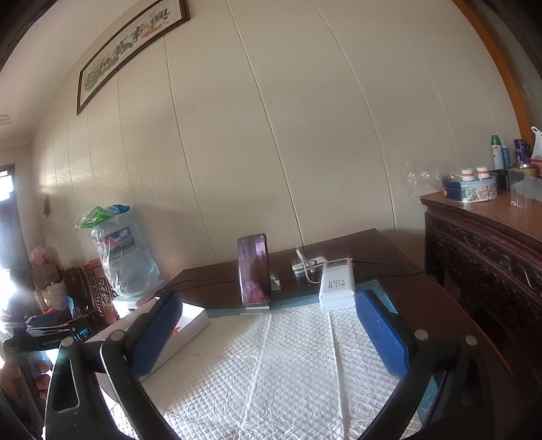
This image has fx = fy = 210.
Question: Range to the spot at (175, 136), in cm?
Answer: Approx. 80.5 cm

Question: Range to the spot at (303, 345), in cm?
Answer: Approx. 29.3 cm

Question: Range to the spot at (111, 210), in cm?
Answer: Approx. 77.6 cm

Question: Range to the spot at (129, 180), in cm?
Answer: Approx. 90.9 cm

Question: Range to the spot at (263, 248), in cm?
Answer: Approx. 45.8 cm

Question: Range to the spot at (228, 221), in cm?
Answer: Approx. 85.2 cm

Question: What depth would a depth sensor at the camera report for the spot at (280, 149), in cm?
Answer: Approx. 74.2 cm

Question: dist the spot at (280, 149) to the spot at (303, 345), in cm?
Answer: Approx. 66.1 cm

